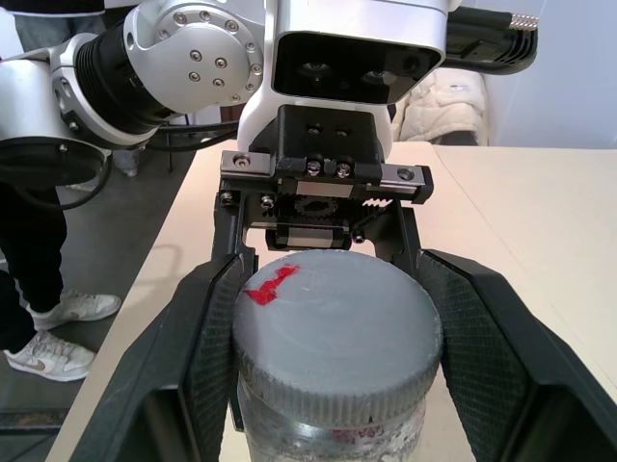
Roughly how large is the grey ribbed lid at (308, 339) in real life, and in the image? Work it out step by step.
Actual span: about 4.3 cm
Edge pixels: (235, 339), (441, 339)
Span in the image = 441 - 235 = 206 px
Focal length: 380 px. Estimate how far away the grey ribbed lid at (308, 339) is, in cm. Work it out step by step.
Depth = focal length * actual span / span in the image = 380 * 4.3 / 206 = 7.9 cm
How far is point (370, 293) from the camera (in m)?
0.093
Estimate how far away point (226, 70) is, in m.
0.183
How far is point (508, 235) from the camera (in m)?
0.452
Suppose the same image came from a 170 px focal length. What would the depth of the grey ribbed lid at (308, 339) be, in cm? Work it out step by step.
Depth = focal length * actual span / span in the image = 170 * 4.3 / 206 = 3.5 cm
